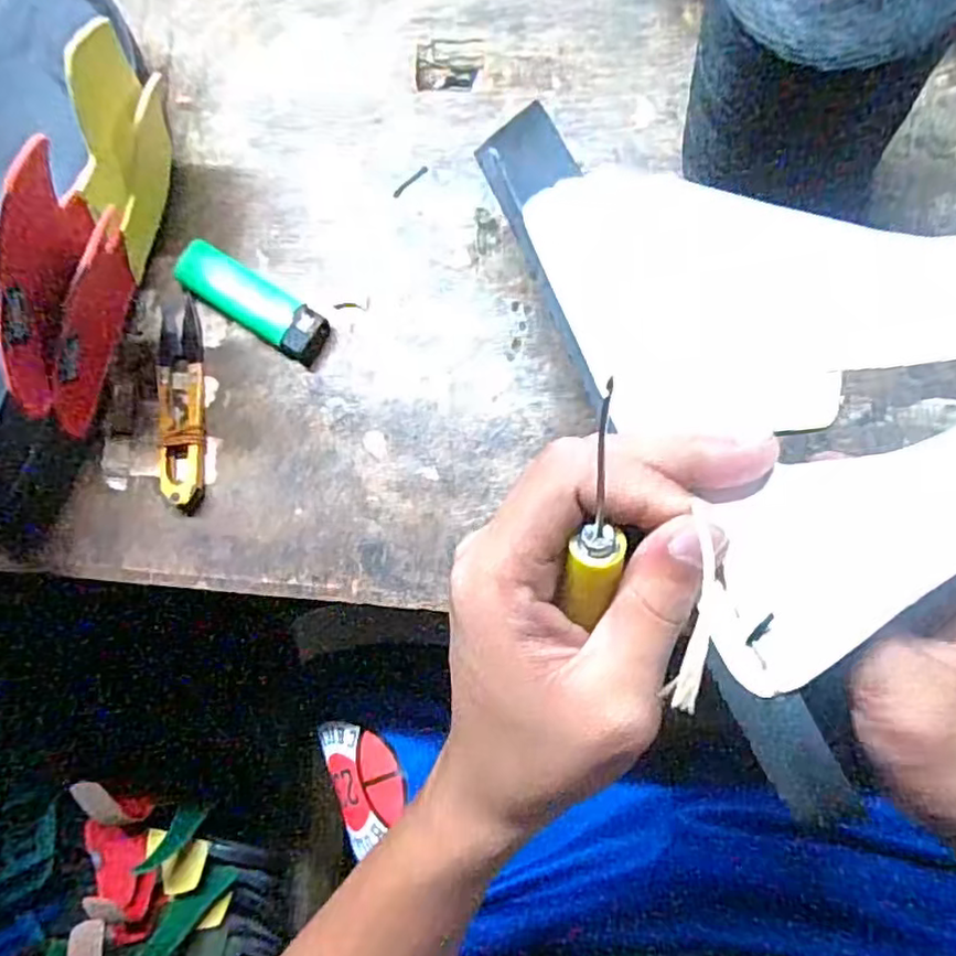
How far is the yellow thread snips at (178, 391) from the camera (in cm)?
33.6
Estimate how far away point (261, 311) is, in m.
0.33
